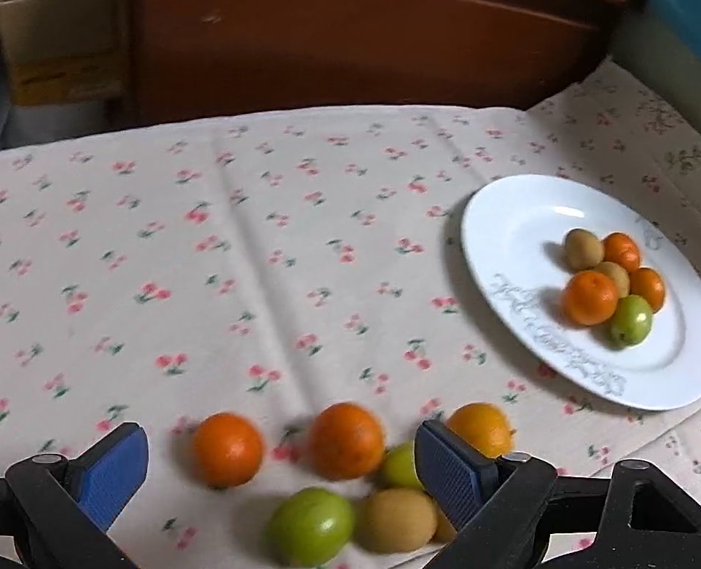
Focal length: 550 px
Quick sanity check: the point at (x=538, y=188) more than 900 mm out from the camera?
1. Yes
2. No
2
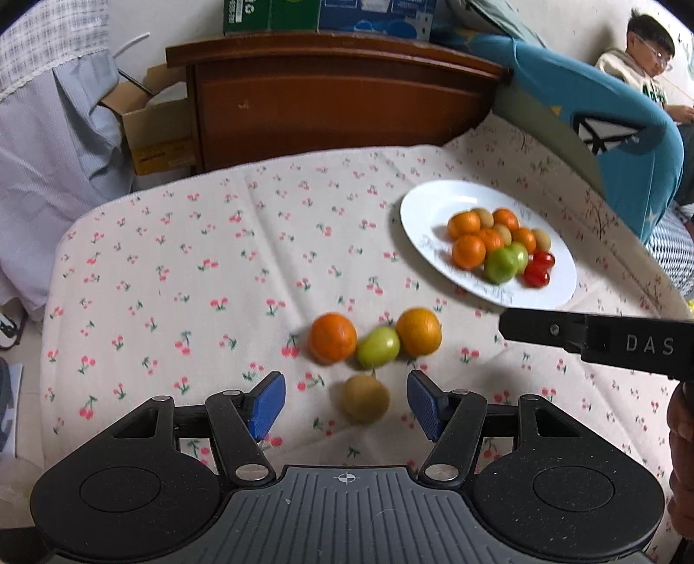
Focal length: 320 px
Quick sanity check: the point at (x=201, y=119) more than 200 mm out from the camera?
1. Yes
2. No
1
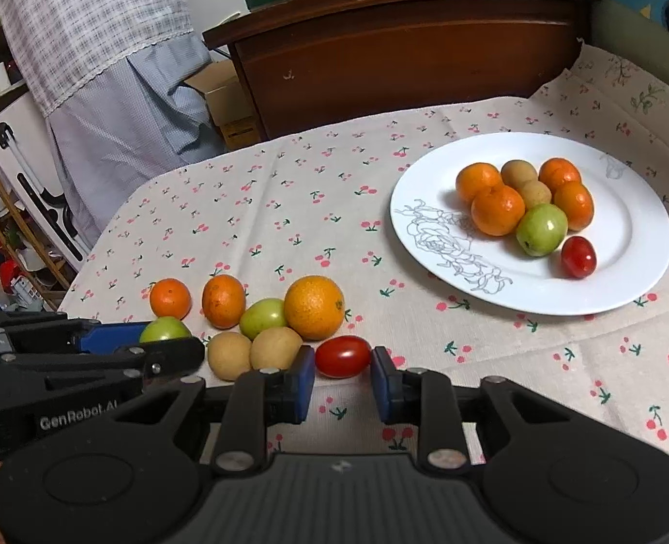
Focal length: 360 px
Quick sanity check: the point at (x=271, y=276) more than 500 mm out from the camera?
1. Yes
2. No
2
